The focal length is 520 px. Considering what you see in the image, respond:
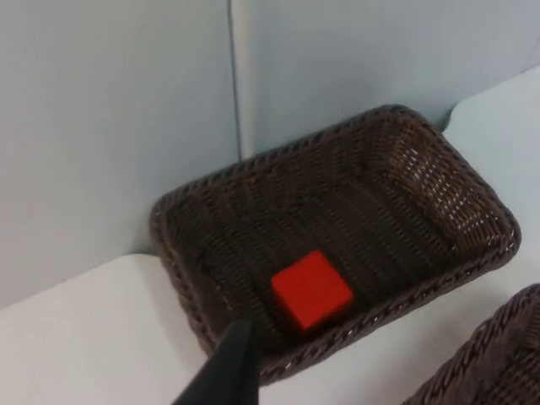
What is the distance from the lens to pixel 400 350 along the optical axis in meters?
0.459

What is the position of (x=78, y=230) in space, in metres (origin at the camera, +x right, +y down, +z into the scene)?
(-0.163, 0.015, 0.437)

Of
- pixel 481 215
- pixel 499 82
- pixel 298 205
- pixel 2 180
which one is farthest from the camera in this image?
pixel 499 82

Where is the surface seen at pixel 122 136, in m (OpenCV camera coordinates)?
(-0.109, -0.056, 0.379)

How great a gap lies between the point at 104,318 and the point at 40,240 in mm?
95

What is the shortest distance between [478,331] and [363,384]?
105 millimetres

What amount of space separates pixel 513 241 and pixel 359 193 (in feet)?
0.494

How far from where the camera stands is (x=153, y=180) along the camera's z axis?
0.438 metres

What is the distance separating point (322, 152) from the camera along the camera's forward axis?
0.500m

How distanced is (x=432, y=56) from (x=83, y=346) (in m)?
0.428

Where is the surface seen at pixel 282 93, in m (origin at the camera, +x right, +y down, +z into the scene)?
(0.008, -0.101, 0.439)

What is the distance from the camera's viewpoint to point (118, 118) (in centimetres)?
36.4

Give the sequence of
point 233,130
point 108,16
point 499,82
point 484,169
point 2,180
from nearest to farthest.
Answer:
point 108,16 < point 2,180 < point 233,130 < point 484,169 < point 499,82

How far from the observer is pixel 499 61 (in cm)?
60.1

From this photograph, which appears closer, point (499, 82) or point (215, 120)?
point (215, 120)

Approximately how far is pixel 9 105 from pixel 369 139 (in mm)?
331

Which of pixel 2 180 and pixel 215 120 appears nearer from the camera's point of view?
pixel 2 180

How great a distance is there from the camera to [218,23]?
1.139ft

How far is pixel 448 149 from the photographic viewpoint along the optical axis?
0.496 m

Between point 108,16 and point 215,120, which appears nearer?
point 108,16

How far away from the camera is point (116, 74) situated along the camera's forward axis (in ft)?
1.099

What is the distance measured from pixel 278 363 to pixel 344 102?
25.5 cm

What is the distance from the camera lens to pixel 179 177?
452 millimetres
